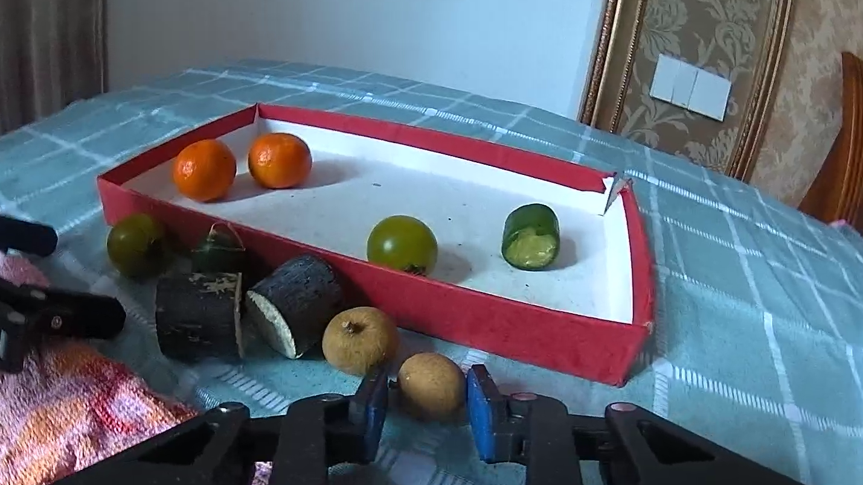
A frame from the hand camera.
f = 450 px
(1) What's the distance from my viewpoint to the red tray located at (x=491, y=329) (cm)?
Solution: Approximately 18.5 cm.
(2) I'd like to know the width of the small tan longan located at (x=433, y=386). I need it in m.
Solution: Something like 0.023 m.
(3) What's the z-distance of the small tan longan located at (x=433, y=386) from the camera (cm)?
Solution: Approximately 13.5 cm.
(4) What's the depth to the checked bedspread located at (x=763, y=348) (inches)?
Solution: About 8.8 in from the camera.
